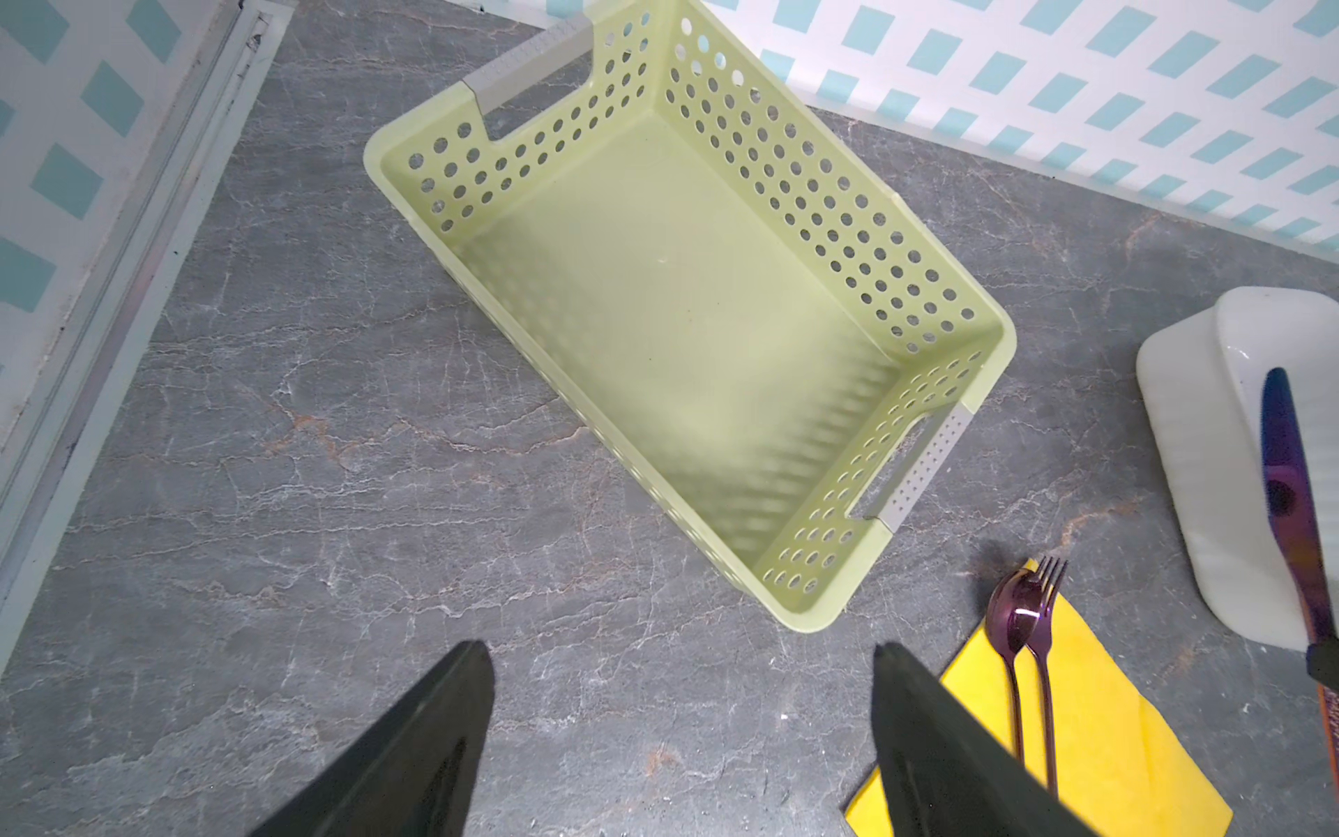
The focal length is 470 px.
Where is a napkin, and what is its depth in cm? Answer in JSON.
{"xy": [1137, 789], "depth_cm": 29.8}
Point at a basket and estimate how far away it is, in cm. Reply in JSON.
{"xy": [722, 289], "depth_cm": 32.6}
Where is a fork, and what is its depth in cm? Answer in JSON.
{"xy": [1048, 573], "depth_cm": 31.1}
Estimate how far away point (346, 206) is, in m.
0.29
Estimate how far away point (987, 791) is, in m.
0.06
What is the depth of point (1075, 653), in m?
0.31
